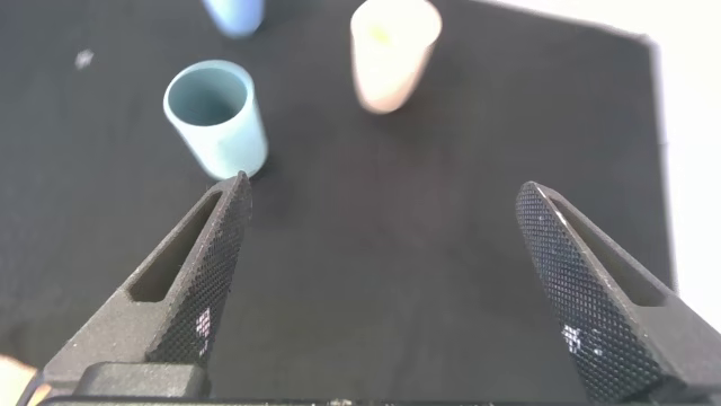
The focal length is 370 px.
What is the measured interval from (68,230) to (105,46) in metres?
0.247

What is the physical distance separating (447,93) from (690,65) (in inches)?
14.03

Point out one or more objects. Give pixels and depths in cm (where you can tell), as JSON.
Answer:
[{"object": "mint-green cup", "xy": [217, 118]}, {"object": "cream-beige cup", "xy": [392, 51], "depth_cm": 33.6}]

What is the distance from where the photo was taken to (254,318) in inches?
12.70

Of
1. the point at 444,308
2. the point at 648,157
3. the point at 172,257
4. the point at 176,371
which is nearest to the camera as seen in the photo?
the point at 176,371

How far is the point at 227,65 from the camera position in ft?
1.022

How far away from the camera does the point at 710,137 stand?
0.446 metres

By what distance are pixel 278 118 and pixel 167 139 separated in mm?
122

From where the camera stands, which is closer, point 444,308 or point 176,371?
point 176,371

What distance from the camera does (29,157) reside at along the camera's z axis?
0.380 meters

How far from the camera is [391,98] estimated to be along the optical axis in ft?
1.331

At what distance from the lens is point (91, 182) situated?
1.218ft

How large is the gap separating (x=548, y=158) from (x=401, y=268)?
0.220 meters

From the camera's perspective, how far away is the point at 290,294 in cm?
33.3

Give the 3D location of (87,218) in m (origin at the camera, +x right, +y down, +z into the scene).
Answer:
(-0.265, 0.011, 0.355)

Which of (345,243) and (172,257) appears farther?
(345,243)

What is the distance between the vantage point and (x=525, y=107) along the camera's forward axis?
1.470 ft

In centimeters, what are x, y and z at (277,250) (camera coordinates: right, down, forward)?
(-7.7, 4.2, 35.0)
